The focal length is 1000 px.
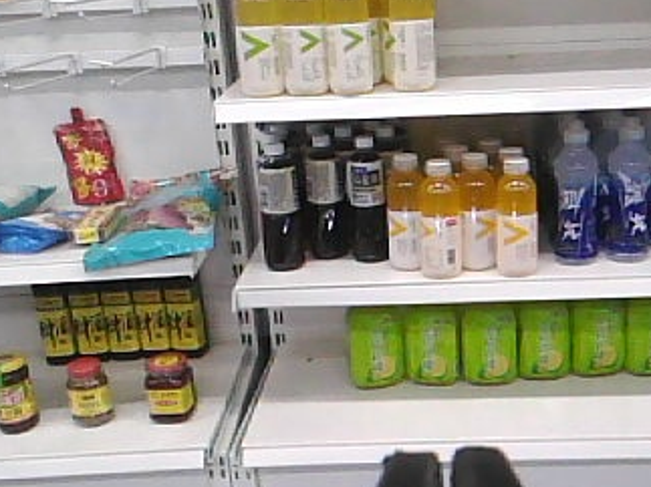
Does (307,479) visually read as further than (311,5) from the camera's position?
Yes

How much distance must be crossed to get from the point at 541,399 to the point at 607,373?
144mm

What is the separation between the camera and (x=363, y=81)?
1.505 m

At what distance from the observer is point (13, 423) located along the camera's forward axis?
1785 millimetres

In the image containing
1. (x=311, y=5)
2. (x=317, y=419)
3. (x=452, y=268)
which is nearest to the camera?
(x=311, y=5)

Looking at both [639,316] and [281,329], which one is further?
[281,329]

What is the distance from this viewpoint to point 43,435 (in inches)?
69.90

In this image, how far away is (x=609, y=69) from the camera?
1570 mm

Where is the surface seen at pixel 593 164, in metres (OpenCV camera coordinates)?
(0.428, -0.129, 1.567)

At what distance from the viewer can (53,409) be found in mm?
1852

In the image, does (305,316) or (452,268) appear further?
(305,316)

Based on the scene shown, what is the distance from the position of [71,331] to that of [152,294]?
0.572ft

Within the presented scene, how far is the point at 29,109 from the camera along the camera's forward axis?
1.919 metres

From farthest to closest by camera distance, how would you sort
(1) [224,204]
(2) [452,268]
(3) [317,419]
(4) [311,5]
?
(1) [224,204] → (3) [317,419] → (2) [452,268] → (4) [311,5]

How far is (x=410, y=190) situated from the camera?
5.235 ft

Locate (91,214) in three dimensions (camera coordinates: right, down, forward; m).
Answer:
(-0.405, -0.050, 1.806)

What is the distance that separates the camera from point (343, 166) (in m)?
1.674

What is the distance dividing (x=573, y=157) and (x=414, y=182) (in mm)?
259

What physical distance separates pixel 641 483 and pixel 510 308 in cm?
36.9

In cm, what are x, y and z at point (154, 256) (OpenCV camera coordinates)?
(-26.8, 2.2, 161.5)

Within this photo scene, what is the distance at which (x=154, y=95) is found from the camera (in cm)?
188.9

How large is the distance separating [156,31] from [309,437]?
2.545 feet

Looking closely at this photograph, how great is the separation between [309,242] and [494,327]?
35.5cm
